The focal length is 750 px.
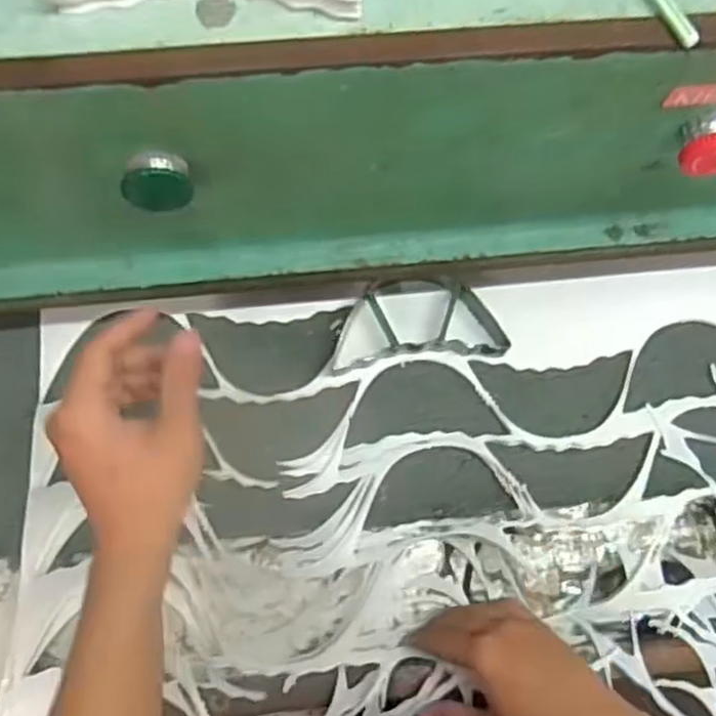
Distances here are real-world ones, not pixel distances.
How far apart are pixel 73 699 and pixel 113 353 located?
0.186 m

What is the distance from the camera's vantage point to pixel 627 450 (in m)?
0.615

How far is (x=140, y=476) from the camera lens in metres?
0.415

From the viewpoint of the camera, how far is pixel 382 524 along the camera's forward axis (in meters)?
0.593

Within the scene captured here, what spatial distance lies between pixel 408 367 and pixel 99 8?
359 mm

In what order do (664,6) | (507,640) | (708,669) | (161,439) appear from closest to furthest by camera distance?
(664,6)
(161,439)
(507,640)
(708,669)

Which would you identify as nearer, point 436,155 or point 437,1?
point 437,1

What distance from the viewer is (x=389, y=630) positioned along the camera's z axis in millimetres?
579

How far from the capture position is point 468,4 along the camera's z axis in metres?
0.374

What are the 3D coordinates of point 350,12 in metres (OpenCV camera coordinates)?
(-0.003, -0.165, 0.366)

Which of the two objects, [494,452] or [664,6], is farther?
[494,452]

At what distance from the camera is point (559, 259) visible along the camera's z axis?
23.15 inches

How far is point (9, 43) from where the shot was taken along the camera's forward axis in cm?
35.8

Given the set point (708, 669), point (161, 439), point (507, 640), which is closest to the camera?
point (161, 439)

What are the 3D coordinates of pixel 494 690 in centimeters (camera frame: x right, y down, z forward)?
(8.9, 21.6, 48.4)

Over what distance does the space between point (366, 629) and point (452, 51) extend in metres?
0.424

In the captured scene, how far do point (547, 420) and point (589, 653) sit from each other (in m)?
0.181

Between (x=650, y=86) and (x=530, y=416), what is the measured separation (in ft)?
0.934

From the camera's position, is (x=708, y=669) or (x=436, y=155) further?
(x=708, y=669)

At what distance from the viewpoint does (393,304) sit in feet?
2.114

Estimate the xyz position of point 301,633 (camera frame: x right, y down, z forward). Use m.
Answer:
(-0.044, 0.217, 0.590)

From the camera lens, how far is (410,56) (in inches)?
14.48

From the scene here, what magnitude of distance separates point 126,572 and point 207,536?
182 mm
